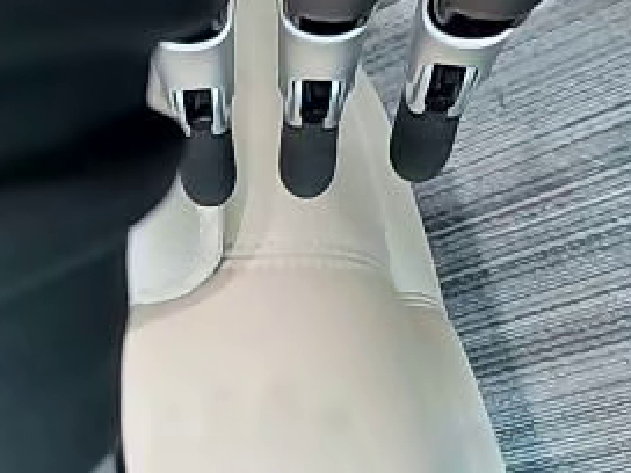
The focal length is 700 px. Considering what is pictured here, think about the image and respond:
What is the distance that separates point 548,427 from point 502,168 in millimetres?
218

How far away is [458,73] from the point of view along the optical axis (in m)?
0.145

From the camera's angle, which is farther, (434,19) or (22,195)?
(434,19)

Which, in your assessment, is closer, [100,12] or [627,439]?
[100,12]

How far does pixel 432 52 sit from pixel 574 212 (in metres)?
0.492

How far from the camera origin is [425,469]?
1.094ft

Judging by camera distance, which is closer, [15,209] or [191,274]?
[15,209]

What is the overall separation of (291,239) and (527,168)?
36.4 cm

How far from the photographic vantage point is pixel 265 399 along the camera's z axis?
27.2 cm

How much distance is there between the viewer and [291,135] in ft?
0.573

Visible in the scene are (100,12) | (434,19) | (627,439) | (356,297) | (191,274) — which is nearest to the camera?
(100,12)

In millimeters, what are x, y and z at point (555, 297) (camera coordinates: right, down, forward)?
(195, 50, 590)

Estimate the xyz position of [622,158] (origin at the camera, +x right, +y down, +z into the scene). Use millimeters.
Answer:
(245, -62, 585)

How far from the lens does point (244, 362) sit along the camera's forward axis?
0.274 m

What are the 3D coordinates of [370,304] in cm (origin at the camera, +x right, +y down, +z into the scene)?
(2.7, 3.4, 34.9)

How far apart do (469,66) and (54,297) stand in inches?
4.17

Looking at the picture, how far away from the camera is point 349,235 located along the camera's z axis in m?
0.364

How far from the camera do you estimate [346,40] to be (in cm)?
14.4

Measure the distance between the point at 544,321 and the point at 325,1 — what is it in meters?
0.514

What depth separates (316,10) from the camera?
12.8 centimetres

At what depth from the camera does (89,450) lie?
6.5 centimetres

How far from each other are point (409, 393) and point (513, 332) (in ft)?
0.901

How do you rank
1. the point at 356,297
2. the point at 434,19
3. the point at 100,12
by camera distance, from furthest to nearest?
the point at 356,297, the point at 434,19, the point at 100,12
